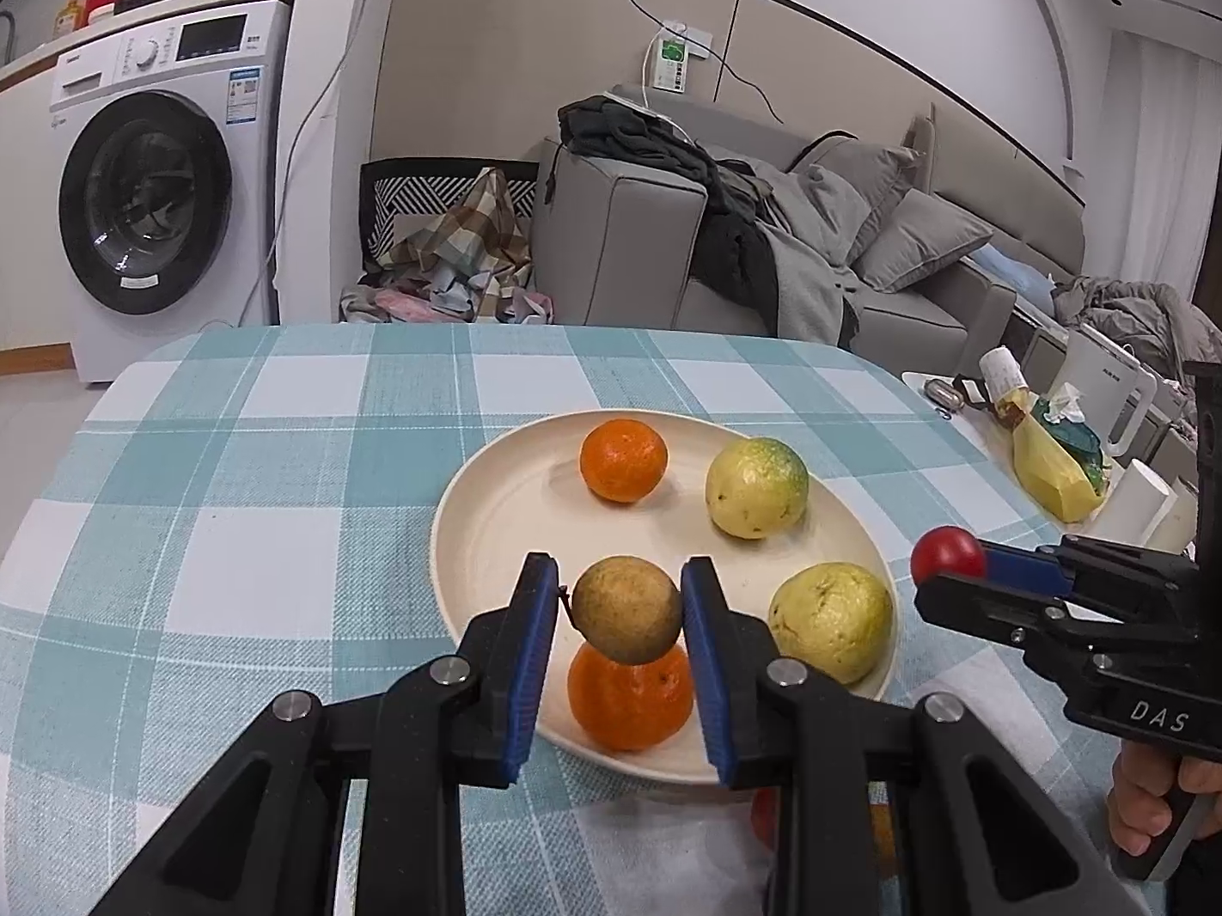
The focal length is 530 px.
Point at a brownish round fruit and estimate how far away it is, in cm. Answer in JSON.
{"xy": [626, 610], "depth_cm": 10.9}
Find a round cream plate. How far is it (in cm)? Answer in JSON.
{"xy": [496, 531], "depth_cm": 21.9}
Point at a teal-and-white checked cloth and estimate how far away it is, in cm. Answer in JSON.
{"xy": [307, 497], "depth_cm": 21.7}
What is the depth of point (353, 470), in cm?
23.9
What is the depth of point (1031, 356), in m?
1.00
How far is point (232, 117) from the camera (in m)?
0.66
